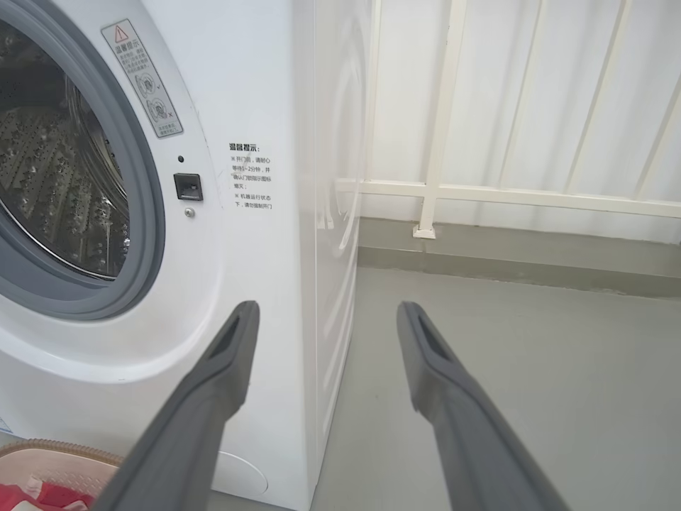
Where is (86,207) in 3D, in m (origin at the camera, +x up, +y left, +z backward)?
(0.088, 0.459, -0.603)

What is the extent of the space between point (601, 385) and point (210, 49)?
0.88 metres

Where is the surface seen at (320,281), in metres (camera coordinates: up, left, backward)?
(-0.027, 0.021, -0.354)

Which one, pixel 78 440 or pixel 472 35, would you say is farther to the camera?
pixel 472 35

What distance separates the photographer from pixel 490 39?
1011 millimetres

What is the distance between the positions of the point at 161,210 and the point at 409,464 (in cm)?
52.0

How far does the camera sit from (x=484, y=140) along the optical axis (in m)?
1.11

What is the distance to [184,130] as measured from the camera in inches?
10.10

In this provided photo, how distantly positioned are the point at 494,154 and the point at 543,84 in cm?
21.2

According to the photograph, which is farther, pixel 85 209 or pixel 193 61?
pixel 85 209

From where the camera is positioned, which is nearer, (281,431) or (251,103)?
(251,103)

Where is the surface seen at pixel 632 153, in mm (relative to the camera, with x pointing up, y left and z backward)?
(294, -845, -1064)

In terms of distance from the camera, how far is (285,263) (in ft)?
0.89

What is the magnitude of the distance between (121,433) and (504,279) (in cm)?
102.3

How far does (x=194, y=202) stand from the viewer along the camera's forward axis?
28.1 cm

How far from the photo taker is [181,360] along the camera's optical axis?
0.34 m

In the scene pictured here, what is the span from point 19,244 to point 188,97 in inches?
14.35

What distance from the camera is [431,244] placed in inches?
44.43

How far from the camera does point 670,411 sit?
0.65 m

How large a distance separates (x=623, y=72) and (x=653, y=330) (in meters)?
0.69

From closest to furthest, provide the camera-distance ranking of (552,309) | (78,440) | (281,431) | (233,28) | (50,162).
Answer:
(233,28)
(281,431)
(78,440)
(50,162)
(552,309)

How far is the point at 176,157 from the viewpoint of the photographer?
10.52 inches

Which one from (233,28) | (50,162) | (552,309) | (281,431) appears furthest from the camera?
(552,309)
